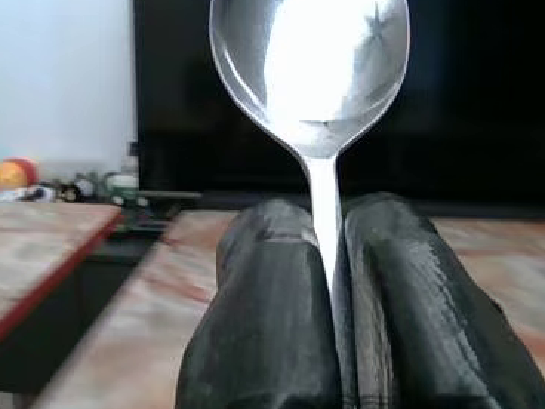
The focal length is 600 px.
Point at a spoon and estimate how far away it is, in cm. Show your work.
Position in the image: (310, 22)
Endpoints: (257, 124), (409, 46)
Size in pixels = √((409 − 257)² + (124 − 46)²) = 171 px
True size ≈ 3.4 cm
Depth = focal length × true size ÷ size in pixels = 600 × 3.4 ÷ 171 = 11.9 cm
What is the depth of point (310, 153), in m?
0.11
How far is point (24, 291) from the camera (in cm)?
62.9
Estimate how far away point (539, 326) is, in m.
0.56
